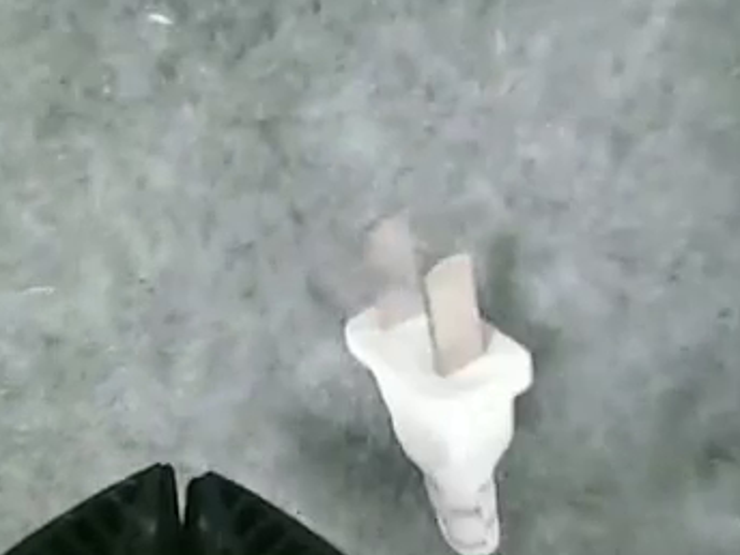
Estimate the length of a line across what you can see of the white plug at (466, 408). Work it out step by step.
Real size ≈ 2.1 cm
Edges: (401, 442), (530, 377)
Size in pixels = √((530 − 401)² + (442 − 377)²) = 144 px
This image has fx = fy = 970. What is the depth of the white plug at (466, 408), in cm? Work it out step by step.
Distance from the camera = focal length × real size ÷ size in pixels = 970 × 2.1 ÷ 144 = 14.1 cm
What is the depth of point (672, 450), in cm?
13.8
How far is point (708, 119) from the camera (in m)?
0.113
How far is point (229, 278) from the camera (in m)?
0.134
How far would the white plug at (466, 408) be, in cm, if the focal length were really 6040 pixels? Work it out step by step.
Distance from the camera = focal length × real size ÷ size in pixels = 6040 × 2.1 ÷ 144 = 88.1 cm
